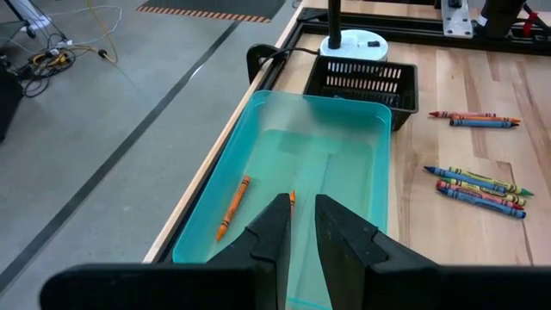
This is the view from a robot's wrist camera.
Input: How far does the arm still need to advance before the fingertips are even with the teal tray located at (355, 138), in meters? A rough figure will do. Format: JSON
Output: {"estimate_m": 0.29}
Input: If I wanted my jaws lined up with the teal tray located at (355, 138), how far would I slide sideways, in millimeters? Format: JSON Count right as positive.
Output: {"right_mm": 100}
